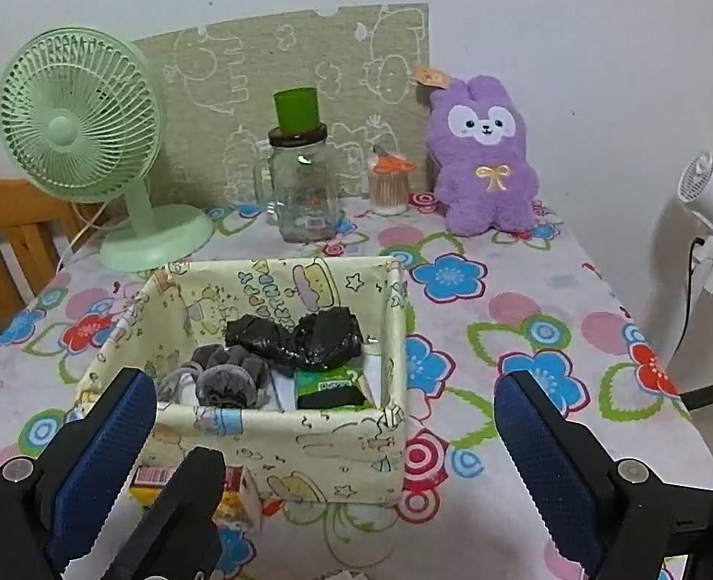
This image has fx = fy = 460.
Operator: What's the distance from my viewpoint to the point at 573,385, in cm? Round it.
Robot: around 34 cm
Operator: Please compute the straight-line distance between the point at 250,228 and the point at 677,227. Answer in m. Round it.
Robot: around 0.77 m
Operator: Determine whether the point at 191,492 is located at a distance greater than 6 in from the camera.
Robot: no
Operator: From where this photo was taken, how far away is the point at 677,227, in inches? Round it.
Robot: around 28 in
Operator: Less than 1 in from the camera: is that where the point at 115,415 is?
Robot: no
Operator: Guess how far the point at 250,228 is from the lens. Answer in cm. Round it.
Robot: around 62 cm
